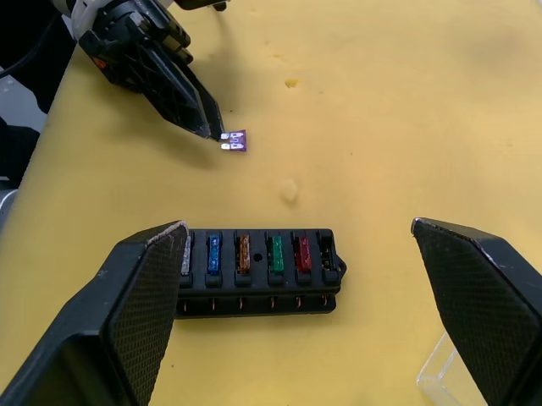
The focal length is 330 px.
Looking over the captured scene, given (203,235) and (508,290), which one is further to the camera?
(203,235)

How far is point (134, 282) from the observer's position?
0.066m

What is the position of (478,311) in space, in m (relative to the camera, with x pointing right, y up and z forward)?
(0.045, -0.024, 0.072)

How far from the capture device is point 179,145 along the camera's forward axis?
0.230m

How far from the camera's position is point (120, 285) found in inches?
2.51

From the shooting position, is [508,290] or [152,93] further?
[152,93]

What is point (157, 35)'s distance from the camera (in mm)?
214

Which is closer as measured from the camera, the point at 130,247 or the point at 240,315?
the point at 130,247

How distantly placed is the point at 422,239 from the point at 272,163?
0.482ft

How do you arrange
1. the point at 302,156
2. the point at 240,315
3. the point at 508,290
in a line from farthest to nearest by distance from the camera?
the point at 302,156 → the point at 240,315 → the point at 508,290

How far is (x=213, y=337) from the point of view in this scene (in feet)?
0.573

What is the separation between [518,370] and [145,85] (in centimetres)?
23.2

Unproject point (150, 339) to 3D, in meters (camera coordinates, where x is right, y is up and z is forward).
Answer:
(-0.027, -0.030, 0.073)

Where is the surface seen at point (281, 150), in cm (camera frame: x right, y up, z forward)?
(0.7, 3.7, 24.1)

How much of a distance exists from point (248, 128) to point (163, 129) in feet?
0.202

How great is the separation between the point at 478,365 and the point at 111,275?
3.20 inches

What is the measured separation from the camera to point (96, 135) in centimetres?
22.7

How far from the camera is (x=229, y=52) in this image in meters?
0.285

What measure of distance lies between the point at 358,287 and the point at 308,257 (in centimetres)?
4.3

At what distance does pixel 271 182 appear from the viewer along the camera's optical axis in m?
0.228

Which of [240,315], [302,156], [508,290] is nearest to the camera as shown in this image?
[508,290]

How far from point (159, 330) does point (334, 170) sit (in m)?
0.184

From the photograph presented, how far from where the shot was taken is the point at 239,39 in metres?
0.294
